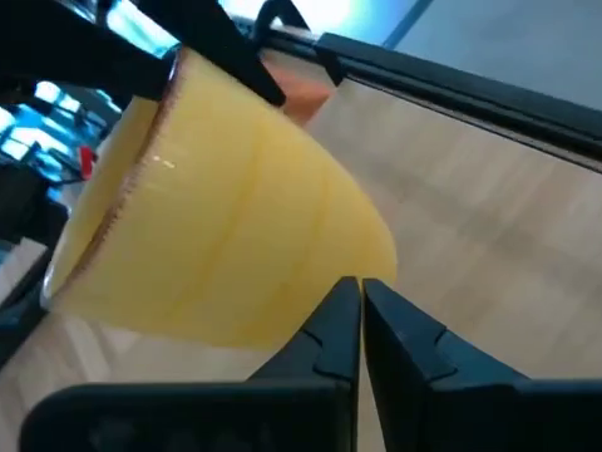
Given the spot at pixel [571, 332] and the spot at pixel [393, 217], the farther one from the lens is the spot at pixel [393, 217].
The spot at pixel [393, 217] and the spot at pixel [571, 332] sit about 88 millimetres from each other.
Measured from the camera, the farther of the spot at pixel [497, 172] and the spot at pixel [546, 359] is the spot at pixel [497, 172].
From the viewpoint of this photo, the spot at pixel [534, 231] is 158 millimetres away.
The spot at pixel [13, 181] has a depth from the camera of 467 millimetres.
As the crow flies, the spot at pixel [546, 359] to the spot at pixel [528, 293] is 25 millimetres.
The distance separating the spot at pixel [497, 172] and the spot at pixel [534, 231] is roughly 33 millimetres.
